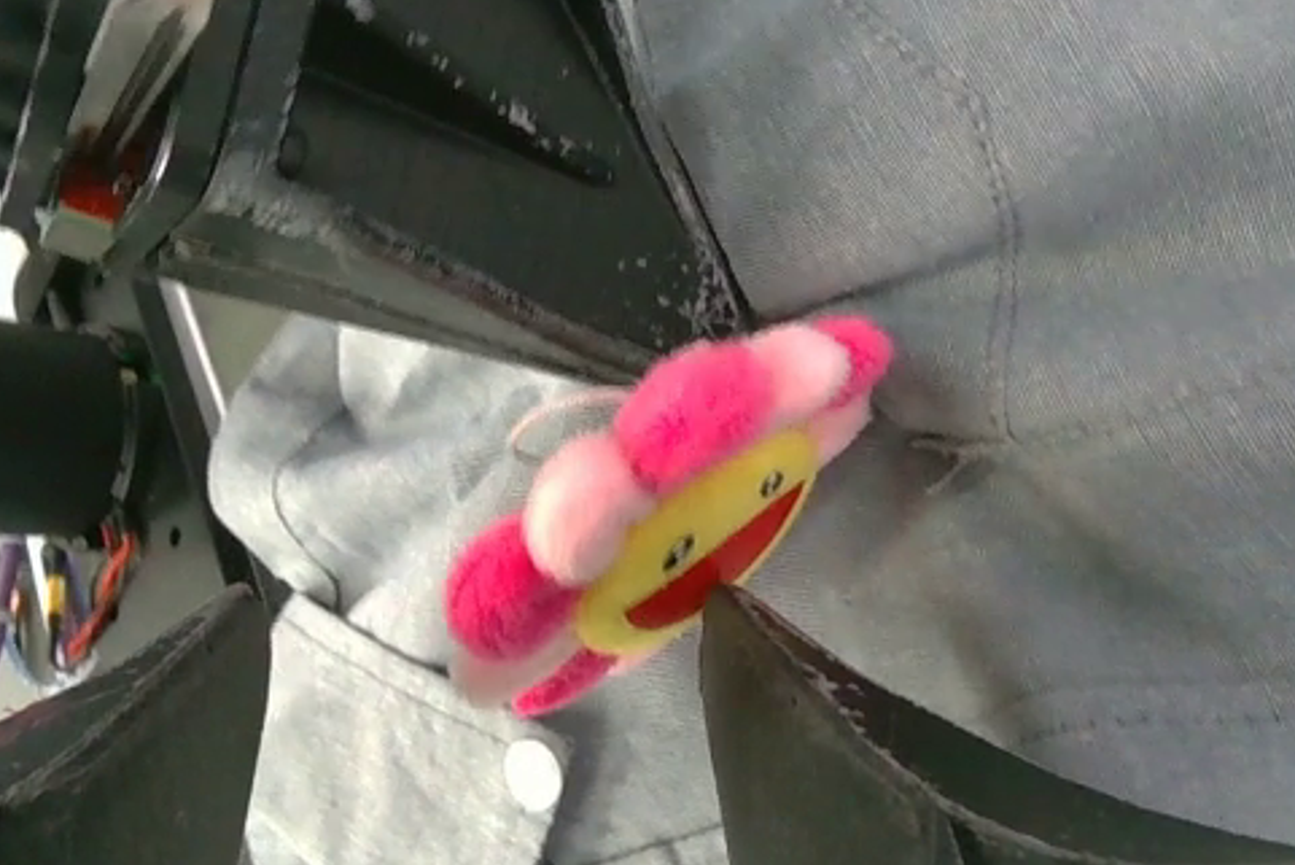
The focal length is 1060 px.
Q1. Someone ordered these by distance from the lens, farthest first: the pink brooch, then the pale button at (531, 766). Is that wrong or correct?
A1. Wrong.

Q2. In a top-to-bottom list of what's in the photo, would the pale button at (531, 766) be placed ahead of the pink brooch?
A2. No.

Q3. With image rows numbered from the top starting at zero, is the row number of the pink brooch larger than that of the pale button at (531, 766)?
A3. No.

